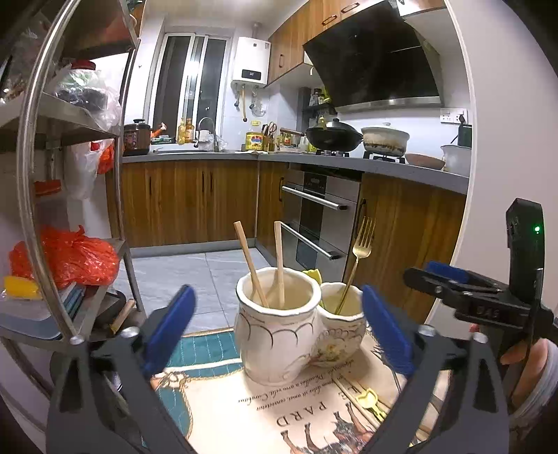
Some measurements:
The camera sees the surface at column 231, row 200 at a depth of 161.2 cm.
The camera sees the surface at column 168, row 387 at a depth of 18.2 cm.
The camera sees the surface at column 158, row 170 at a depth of 130.9 cm.
